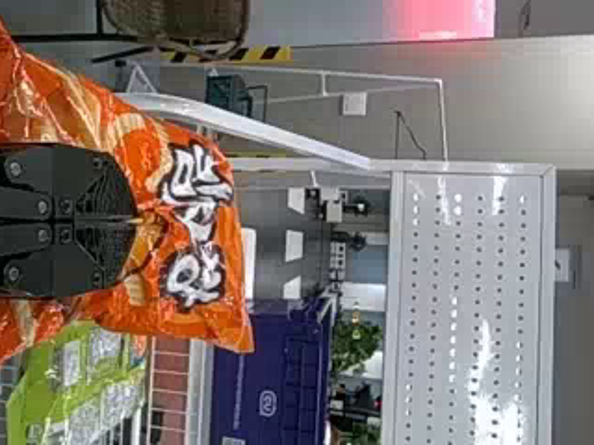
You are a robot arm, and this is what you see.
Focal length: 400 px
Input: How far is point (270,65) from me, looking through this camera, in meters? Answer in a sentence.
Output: Point (270,65) is at a depth of 2.213 m.
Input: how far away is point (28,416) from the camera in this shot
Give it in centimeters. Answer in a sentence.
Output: The depth of point (28,416) is 34.4 cm.
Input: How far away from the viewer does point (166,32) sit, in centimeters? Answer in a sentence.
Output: Point (166,32) has a depth from the camera of 151.2 cm.
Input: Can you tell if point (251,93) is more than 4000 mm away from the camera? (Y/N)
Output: N
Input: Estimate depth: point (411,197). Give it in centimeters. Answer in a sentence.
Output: The depth of point (411,197) is 54.3 cm.
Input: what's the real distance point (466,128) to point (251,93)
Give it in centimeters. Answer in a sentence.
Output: From point (466,128) to point (251,93) it is 113.6 cm.
